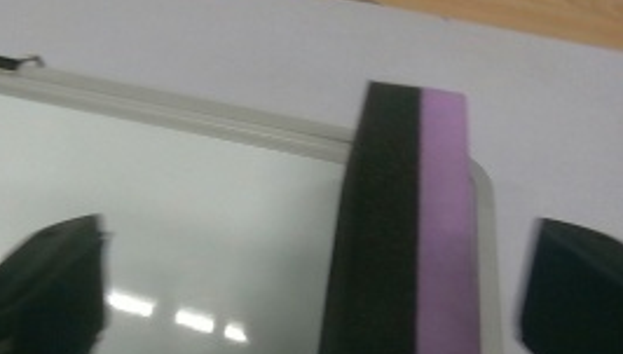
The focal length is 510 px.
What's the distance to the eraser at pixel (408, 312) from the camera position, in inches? Somewhere near 4.3 inches.
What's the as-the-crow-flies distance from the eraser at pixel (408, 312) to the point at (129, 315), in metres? About 0.085 metres, straight-line.
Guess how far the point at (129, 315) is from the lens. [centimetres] Looks like 14.6 centimetres.
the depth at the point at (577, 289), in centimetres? 8.2 centimetres, roughly.
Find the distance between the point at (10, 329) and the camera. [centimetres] 5.7 centimetres from the camera.
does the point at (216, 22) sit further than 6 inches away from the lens Yes.
